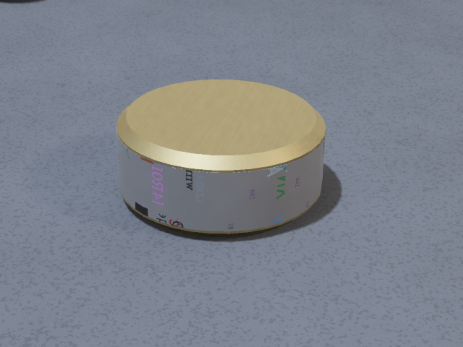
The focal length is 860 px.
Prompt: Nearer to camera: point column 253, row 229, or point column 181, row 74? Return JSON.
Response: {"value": "point column 253, row 229"}

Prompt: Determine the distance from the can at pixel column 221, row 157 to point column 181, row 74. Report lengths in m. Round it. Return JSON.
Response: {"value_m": 0.18}

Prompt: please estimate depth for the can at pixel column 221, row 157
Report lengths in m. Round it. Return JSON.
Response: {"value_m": 0.31}

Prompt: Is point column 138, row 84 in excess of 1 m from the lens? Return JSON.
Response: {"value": false}

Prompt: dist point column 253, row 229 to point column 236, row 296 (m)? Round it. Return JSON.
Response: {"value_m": 0.04}

